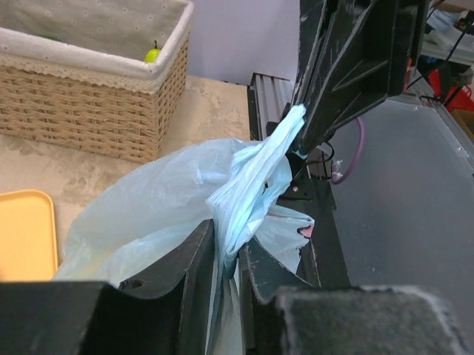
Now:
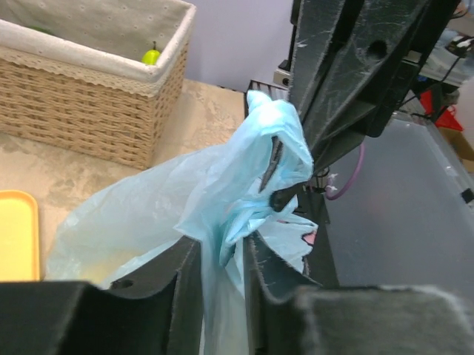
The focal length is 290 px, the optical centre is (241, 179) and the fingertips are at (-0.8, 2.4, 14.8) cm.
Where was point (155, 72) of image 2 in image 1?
[154, 69]
